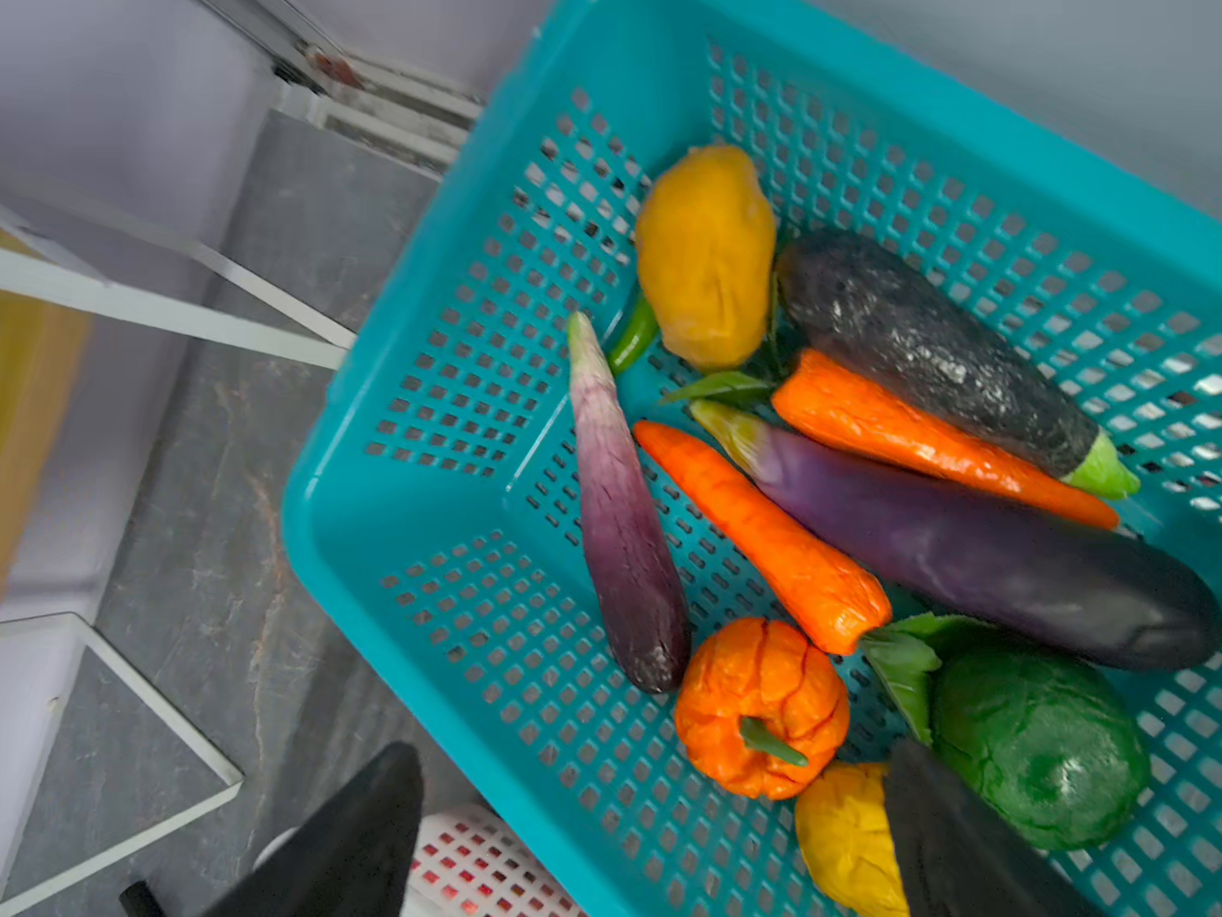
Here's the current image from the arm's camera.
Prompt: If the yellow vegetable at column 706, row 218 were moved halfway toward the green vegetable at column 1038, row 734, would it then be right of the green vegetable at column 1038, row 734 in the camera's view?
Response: no

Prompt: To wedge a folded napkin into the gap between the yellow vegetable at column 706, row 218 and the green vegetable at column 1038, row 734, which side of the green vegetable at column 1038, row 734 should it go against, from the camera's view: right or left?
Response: left

